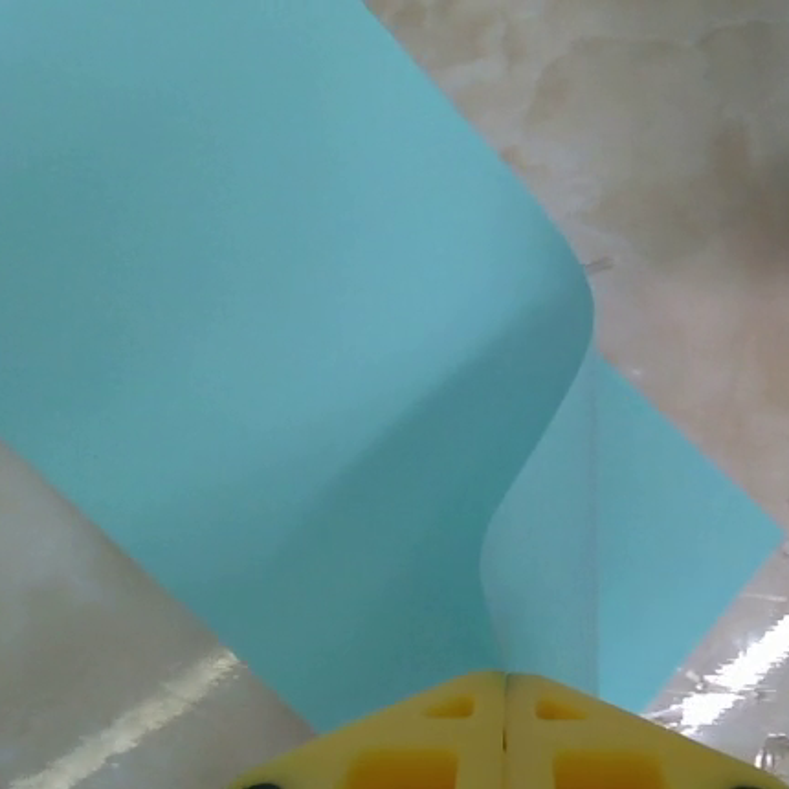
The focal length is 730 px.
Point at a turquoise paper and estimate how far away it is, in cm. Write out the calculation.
Position in the image: (244, 292)
Opposite edges: (112, 536), (488, 149)
Size in the image = sqrt((488 - 112)**2 + (536 - 149)**2) = 540 px
Physical size ~ 11.2 cm
Depth = focal length * physical size / size in the image = 730 * 11.2 / 540 = 15.1 cm
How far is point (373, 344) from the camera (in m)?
0.150
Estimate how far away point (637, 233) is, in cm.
16.1
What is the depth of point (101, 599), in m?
0.138
